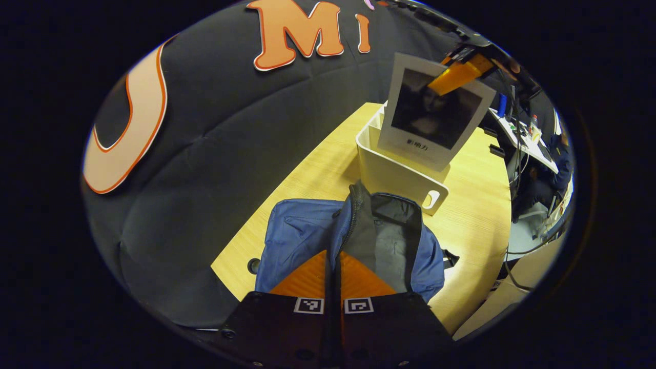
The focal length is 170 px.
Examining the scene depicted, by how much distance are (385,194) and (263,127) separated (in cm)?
34.4

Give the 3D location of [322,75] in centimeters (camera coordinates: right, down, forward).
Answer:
(-1.2, -40.0, 40.6)

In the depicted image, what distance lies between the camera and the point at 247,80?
0.816ft

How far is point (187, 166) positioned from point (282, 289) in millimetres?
327

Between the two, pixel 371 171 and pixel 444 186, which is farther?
pixel 371 171

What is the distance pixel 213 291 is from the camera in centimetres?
34.3

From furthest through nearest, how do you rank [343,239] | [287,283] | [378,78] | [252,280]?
[378,78], [252,280], [343,239], [287,283]

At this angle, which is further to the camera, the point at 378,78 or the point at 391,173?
the point at 378,78

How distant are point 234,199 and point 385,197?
14.99 inches

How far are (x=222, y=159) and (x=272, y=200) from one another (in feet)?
0.794

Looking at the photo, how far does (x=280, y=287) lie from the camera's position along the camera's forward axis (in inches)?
3.14

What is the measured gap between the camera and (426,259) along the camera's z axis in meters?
0.290

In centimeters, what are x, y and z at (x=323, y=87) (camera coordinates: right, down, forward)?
(-0.8, -37.3, 45.2)

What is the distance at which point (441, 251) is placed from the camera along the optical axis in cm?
28.8

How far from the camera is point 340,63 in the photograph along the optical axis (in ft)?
1.432

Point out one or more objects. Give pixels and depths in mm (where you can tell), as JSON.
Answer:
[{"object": "white bookshelf bin", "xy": [397, 177], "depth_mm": 351}, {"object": "cluttered desk", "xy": [523, 136]}, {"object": "wooden table", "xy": [476, 215]}, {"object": "blue schoolbag", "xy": [300, 236], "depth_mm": 326}]

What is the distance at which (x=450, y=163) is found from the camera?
474 mm

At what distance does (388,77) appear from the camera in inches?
28.08
